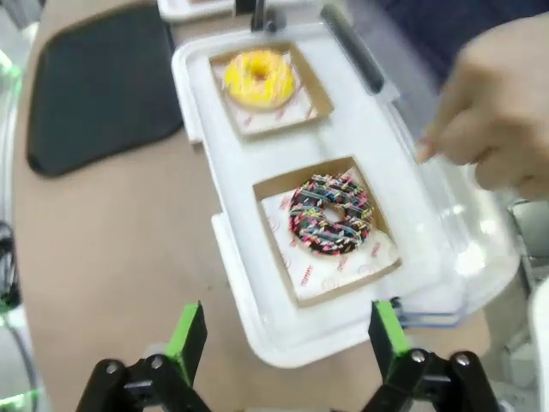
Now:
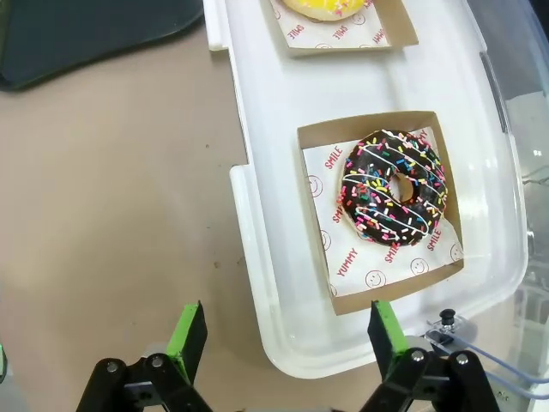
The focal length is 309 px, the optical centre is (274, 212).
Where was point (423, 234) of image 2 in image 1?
[356, 242]
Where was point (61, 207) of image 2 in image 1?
[93, 258]
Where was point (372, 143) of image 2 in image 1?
[306, 185]
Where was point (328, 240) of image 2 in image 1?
[289, 261]
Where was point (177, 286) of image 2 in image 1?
[182, 307]
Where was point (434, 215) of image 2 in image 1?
[362, 226]
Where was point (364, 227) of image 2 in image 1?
[309, 244]
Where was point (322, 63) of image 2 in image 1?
[269, 140]
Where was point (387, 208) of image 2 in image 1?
[323, 226]
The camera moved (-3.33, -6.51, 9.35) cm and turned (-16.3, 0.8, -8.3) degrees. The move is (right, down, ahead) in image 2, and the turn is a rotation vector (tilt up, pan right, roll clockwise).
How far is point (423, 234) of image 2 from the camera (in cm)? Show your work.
Same point in image 1: (356, 242)
Lens distortion: too large to triangulate
Estimated depth ~ 22.5 cm
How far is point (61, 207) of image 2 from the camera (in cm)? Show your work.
Same point in image 1: (93, 258)
Lens distortion: too large to triangulate
Estimated depth ~ 22.5 cm
